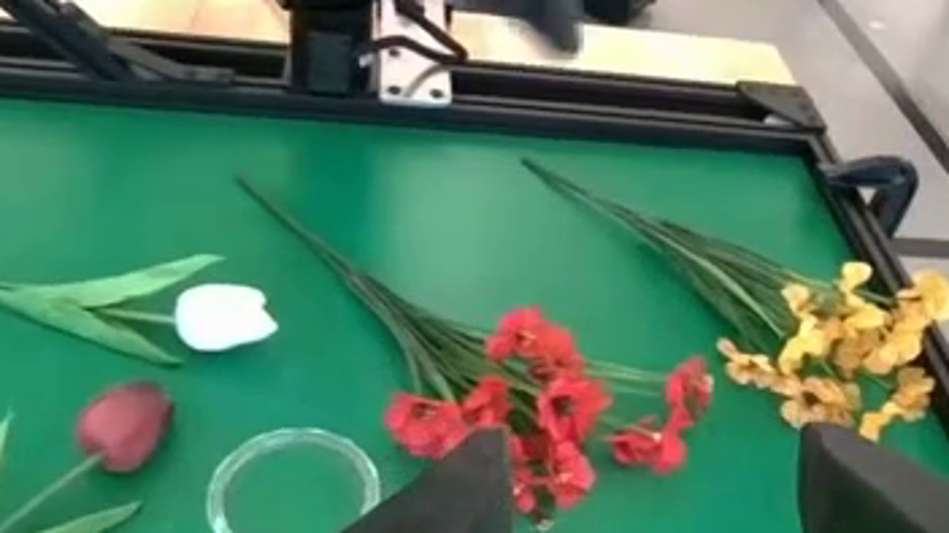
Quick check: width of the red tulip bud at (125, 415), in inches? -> It's about 1.5 in across.
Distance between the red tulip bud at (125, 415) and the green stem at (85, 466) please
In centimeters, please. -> roughly 3.0 cm
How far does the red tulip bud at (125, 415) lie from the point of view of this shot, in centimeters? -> It's 39.2 cm away.
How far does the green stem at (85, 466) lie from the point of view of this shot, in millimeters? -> Its depth is about 392 mm.
